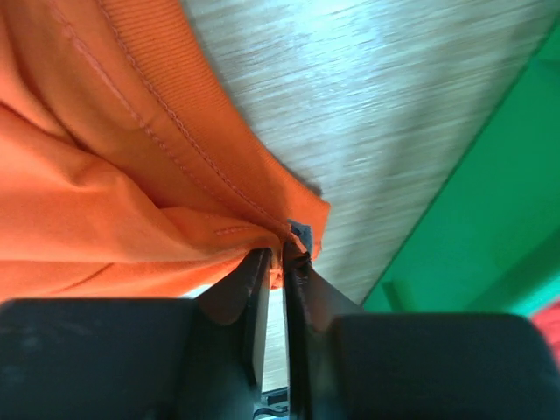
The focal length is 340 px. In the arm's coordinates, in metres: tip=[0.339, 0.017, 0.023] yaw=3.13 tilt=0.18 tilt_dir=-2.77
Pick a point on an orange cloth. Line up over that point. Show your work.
Orange cloth: at (141, 188)
Going straight down, the gripper lands at: (274, 251)
Offset right in the picture ≈ -0.045 m
Offset up in the picture ≈ 0.040 m
Picture right, in the arm's axes = (cos(yaw), sin(yaw)) = (cos(3.13), sin(3.13)) = (-1.000, 0.012)
Picture up, in the arm's axes = (-sin(yaw), cos(yaw)) = (-0.012, -1.000)
Move = offset right × picture right + offset up × picture up = -0.045 × (-1.000, 0.012) + 0.040 × (-0.012, -1.000) = (0.045, -0.041) m
Goal = tip + move = (0.339, 0.017) + (0.045, -0.041) = (0.384, -0.024) m
Length of the move = √(0.045² + (-0.041)²) = 0.061 m
Lined up before the move (within 0.02 m)? 0.061 ≥ 0.02, so no
